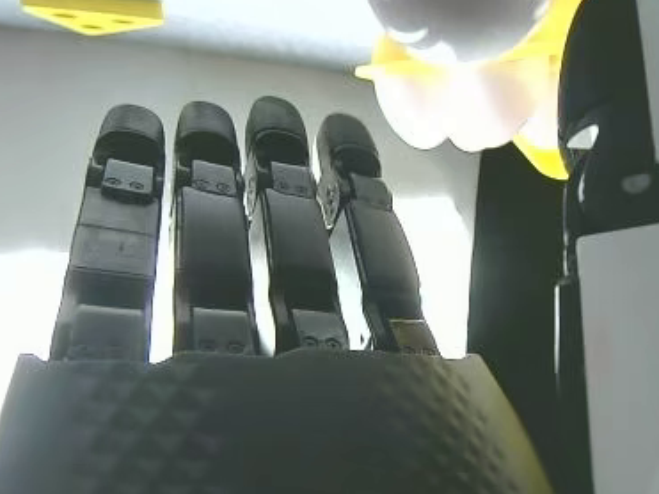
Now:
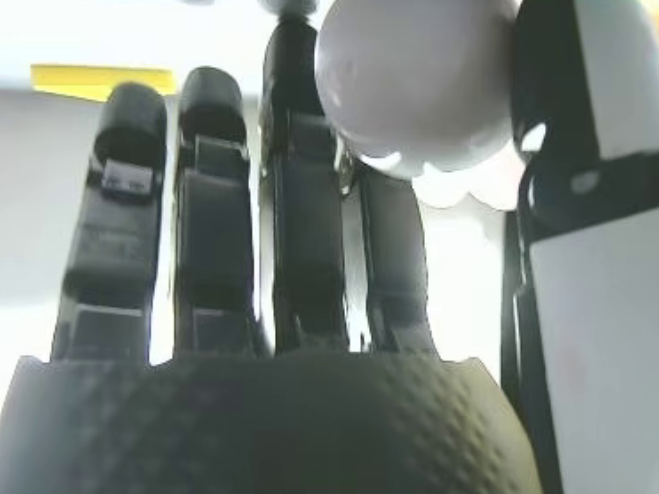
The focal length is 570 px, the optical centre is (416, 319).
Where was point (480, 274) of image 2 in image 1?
[454, 241]
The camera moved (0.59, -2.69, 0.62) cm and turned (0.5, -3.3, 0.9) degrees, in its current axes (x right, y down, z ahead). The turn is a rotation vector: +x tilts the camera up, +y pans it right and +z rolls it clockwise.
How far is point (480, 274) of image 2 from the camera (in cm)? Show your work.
In image 1: (454, 241)
Lens distortion: small
Without the rotation = (454, 241) rotated by (-0.5, 3.3, -0.9) degrees = (486, 245)
Parallax in y = 245 − 274 = -29 px
Pixels from centre = 245 − 319 = -74 px
Depth = (focal length × move down − pixels from centre × move ahead) ÷ parallax = (570 × (-2.69) − (-74) × 0.62) ÷ (-29) = (-1533.3 − (-45.88)) ÷ (-29) = -1487.42 ÷ (-29) = 51.3 cm
